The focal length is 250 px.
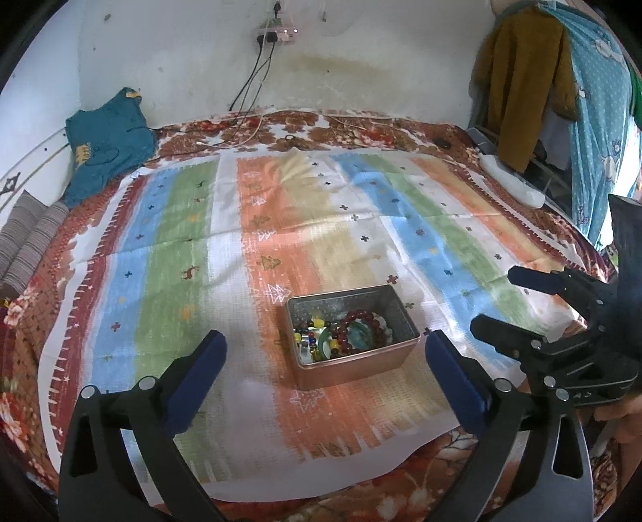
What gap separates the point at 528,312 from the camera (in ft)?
1.263

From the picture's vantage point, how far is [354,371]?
25.8cm

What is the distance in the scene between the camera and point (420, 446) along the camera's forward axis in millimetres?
194

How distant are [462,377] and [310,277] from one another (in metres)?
0.337

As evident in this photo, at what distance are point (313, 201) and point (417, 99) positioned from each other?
40.12 inches

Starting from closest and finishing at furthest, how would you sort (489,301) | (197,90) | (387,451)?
(387,451), (489,301), (197,90)

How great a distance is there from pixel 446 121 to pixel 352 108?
1.978ft

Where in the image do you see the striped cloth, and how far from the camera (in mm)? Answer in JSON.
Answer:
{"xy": [249, 249], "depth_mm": 424}

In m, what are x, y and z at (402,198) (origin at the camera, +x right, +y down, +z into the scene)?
(0.206, -0.178, 0.623)

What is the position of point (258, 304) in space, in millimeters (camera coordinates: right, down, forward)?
(-96, 58, 343)

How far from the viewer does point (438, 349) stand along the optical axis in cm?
9.6

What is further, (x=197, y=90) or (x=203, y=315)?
(x=197, y=90)

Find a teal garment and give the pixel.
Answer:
[108,140]

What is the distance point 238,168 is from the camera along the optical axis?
645mm

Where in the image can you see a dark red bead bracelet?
[362,315]

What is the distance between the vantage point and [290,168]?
26.30 inches

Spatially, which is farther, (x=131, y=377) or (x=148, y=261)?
(x=148, y=261)

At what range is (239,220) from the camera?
0.484 meters

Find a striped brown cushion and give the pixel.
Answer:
(32, 239)

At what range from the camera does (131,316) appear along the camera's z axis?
28.8 cm

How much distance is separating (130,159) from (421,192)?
1000mm

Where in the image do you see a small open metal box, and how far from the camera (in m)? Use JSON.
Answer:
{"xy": [357, 368], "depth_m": 0.253}

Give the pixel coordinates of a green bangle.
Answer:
[355,335]
